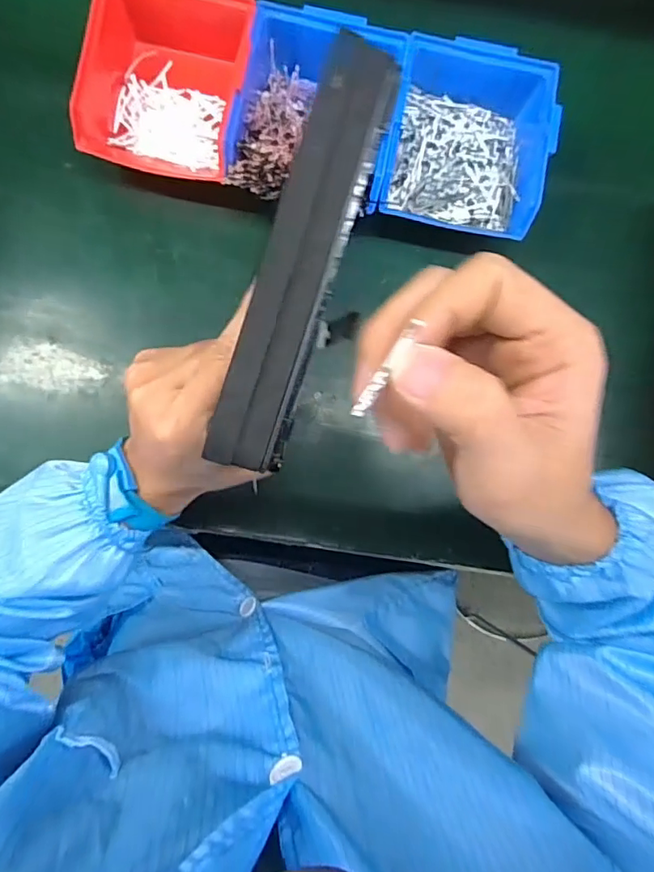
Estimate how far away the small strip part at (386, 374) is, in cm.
17.1
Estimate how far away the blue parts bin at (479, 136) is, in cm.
43.8
